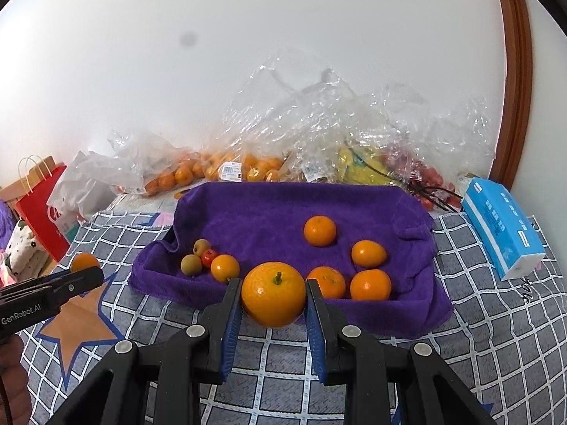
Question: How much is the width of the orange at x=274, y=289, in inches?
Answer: Side to side, the width of the orange at x=274, y=289 is about 1.1in.

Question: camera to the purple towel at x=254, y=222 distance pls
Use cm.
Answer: From the lens, the purple towel at x=254, y=222 is about 36.0cm away.

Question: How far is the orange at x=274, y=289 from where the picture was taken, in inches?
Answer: The orange at x=274, y=289 is at a depth of 3.9in.

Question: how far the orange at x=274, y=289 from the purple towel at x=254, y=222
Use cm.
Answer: The segment joining the orange at x=274, y=289 and the purple towel at x=254, y=222 has a length of 26.5cm.

